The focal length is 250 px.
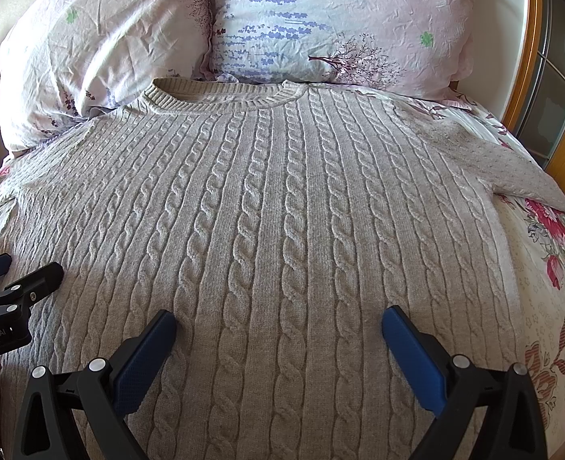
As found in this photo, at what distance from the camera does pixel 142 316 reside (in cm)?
10.4

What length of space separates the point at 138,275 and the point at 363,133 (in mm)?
210

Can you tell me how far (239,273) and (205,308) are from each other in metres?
0.025

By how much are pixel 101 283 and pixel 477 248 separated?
23.5 centimetres

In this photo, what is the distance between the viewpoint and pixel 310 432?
73 mm

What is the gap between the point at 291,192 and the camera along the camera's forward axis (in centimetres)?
15.9

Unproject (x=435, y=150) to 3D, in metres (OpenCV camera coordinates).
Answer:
(0.143, -0.076, 0.193)

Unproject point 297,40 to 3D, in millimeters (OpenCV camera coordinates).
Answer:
(20, -250, 257)

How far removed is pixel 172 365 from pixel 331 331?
0.073 m

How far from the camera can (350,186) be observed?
16.2cm

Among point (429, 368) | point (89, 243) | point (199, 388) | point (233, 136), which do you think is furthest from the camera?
point (233, 136)

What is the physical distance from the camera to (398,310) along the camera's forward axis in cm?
9.5

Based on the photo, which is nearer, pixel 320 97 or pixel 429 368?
pixel 429 368

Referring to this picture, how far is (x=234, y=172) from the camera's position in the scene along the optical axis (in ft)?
0.573

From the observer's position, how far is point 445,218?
14.3 centimetres

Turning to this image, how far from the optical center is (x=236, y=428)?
74mm

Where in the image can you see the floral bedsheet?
[553, 284]

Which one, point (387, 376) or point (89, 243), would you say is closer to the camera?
point (387, 376)
